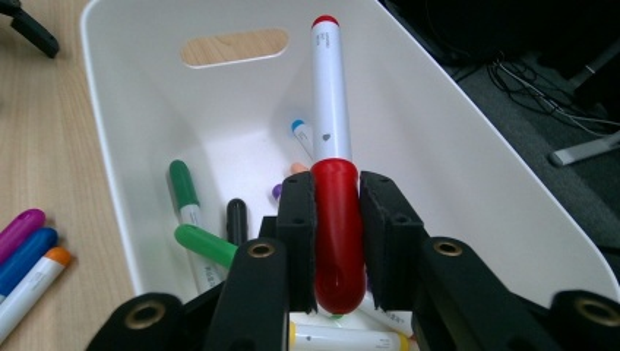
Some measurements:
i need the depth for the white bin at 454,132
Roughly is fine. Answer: 19 centimeters
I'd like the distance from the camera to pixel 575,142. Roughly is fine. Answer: 145 centimeters
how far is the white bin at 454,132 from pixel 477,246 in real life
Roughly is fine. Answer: 8 centimeters
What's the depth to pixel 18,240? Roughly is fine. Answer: 22 centimeters
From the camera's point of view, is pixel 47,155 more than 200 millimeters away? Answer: Yep
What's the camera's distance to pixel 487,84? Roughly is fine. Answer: 155 centimeters
